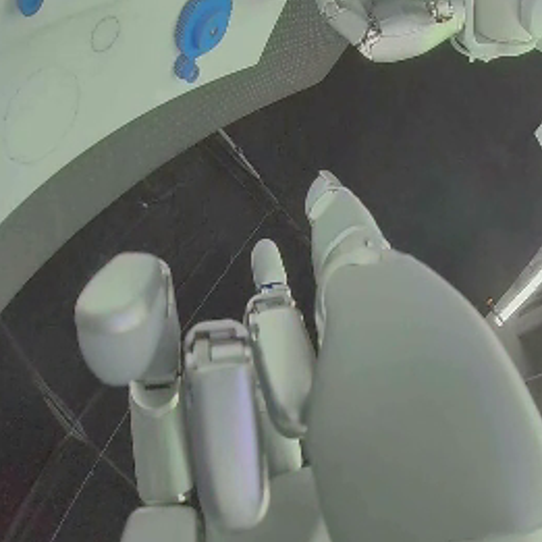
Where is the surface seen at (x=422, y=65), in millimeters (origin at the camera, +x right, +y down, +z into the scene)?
(491, -600, 791)

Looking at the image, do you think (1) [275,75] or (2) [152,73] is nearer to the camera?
(2) [152,73]

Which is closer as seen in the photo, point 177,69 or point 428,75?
point 177,69

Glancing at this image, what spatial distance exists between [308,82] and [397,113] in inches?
16.52

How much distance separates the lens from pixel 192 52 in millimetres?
243

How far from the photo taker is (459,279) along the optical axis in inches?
38.77

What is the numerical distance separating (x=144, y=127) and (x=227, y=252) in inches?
27.50

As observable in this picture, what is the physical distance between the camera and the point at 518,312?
1899 millimetres

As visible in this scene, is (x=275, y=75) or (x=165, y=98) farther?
(x=275, y=75)

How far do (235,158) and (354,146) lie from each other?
44.2 centimetres

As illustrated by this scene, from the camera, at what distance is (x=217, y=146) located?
104.2 cm

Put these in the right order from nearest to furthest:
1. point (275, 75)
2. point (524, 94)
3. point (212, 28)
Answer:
point (212, 28) < point (275, 75) < point (524, 94)

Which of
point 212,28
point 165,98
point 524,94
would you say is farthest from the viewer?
point 524,94

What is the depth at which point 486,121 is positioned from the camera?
0.78m

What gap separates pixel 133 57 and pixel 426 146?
98.7cm

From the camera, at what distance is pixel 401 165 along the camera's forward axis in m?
0.93

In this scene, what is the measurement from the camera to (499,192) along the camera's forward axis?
2.750 ft

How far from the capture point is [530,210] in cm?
81.0

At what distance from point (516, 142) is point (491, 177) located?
0.539 feet

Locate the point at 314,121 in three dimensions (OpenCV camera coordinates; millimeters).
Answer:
(142, -440, 971)

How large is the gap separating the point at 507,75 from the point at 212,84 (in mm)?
1075

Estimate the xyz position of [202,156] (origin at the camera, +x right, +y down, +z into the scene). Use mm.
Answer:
(-264, -336, 1024)

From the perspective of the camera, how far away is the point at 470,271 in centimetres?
96.6
